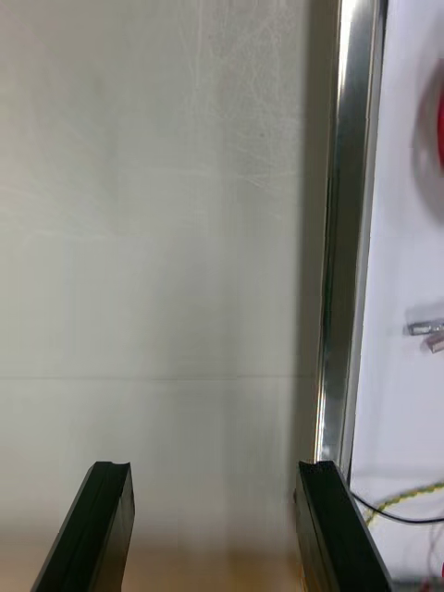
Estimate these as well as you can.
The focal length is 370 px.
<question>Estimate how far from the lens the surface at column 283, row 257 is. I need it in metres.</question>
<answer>0.161</answer>
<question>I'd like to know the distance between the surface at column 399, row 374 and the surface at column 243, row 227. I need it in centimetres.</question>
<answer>10.1</answer>
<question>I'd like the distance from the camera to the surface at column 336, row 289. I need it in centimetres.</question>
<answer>16.1</answer>
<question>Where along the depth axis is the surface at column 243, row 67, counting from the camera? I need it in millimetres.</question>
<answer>139</answer>
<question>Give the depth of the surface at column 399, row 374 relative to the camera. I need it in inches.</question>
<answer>6.8</answer>
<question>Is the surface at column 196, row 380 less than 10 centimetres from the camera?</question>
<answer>no</answer>
